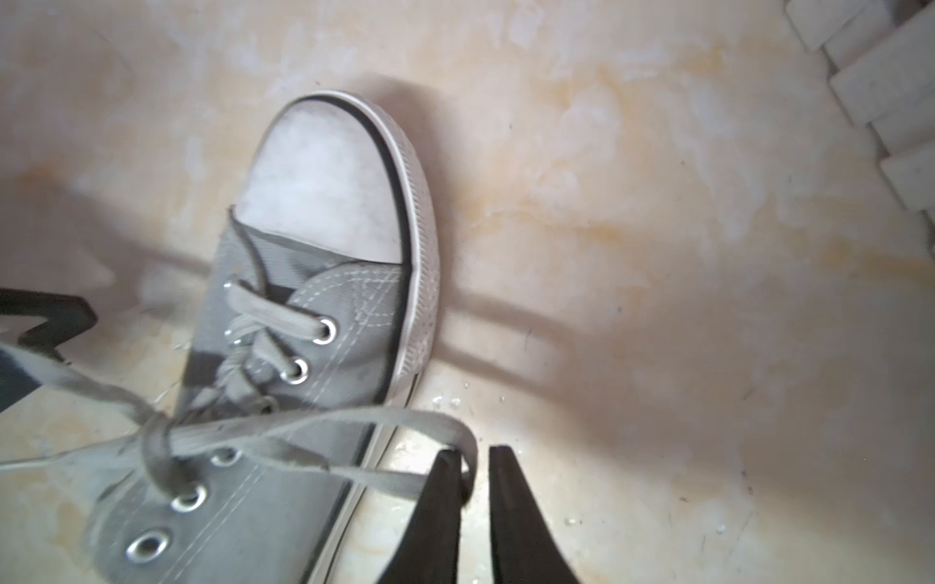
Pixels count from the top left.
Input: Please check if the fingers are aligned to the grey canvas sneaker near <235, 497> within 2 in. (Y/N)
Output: N
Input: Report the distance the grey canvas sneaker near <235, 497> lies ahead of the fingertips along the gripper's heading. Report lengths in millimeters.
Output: about 7 mm
